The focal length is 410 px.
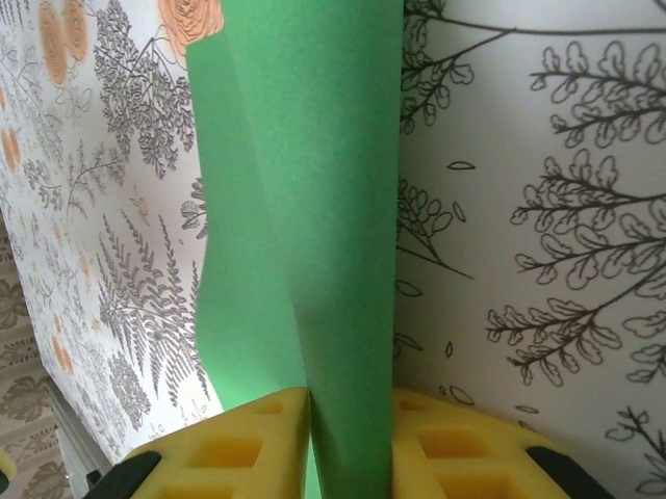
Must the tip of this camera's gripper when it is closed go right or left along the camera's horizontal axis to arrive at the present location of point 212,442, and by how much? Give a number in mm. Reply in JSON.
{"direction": "left", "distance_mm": 22}

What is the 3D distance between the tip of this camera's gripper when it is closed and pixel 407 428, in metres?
0.026

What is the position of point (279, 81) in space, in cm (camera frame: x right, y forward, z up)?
(-0.9, 6.7, 2.8)

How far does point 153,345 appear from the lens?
0.204m

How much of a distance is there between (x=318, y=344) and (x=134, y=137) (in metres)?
0.135

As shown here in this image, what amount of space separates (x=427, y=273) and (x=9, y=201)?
502 millimetres

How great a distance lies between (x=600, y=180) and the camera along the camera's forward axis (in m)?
0.056

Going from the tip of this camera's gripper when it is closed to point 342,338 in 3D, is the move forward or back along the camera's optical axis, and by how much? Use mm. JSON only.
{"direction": "back", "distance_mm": 24}

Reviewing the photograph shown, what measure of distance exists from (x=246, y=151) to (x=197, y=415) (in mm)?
133

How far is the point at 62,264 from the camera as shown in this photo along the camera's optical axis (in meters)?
0.310

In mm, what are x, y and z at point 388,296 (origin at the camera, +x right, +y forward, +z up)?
(9, 71, -8)

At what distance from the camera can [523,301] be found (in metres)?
0.068

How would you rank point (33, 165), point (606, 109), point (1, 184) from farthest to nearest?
1. point (1, 184)
2. point (33, 165)
3. point (606, 109)

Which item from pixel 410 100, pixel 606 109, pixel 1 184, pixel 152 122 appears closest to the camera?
pixel 606 109

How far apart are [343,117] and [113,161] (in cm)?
16.1

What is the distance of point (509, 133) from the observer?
0.063m

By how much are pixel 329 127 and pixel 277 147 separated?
0.45 inches

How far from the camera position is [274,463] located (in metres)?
0.060

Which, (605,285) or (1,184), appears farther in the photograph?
(1,184)

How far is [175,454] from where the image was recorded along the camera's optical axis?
0.062 meters

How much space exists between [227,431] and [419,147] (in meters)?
0.061

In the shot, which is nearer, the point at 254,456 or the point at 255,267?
the point at 254,456

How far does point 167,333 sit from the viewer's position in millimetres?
187

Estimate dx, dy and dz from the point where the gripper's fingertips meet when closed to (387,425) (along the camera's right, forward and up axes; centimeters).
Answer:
(0.8, -2.1, 0.4)

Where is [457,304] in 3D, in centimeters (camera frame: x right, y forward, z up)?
(2.3, 7.7, -1.0)

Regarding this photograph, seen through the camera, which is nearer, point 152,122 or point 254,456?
point 254,456

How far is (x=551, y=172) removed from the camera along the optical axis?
60mm
